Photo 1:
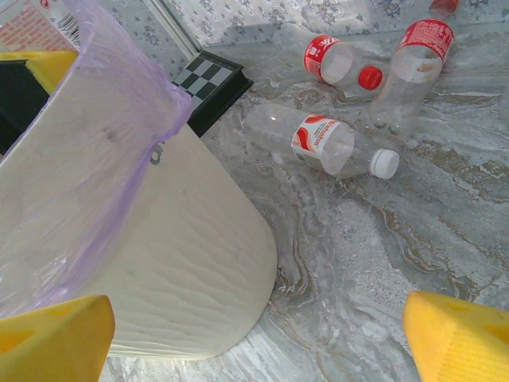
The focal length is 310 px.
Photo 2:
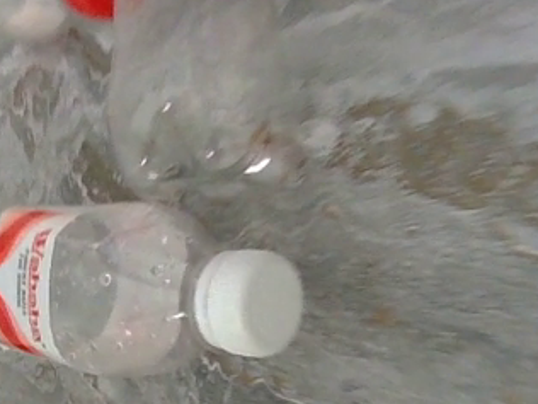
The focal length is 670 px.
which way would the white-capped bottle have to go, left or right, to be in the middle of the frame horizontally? right
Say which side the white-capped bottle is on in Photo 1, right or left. right
